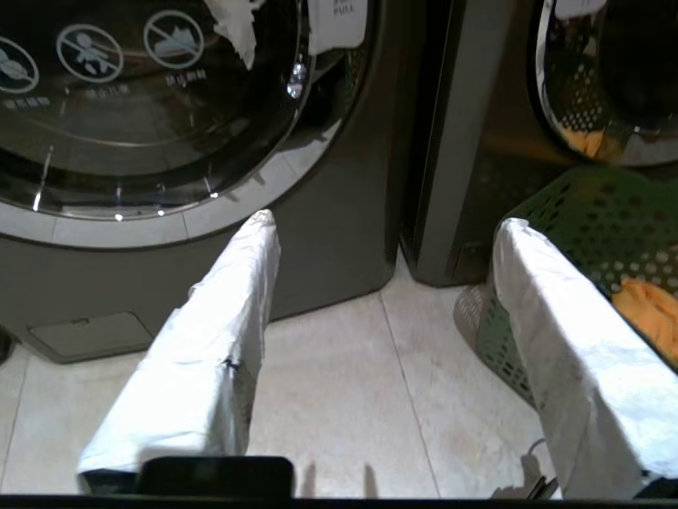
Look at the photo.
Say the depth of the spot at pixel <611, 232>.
72.7 centimetres.
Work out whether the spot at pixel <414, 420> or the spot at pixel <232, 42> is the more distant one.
The spot at pixel <414, 420>.
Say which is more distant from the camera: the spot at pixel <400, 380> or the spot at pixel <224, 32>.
The spot at pixel <400, 380>.
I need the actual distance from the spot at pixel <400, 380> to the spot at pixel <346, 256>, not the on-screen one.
23.9 centimetres.
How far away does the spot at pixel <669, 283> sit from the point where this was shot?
69.9 centimetres.
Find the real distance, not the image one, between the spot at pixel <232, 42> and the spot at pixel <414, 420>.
61.9 centimetres.
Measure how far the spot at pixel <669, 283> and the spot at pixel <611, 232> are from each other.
11.5 centimetres.
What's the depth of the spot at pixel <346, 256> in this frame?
76.7 centimetres.
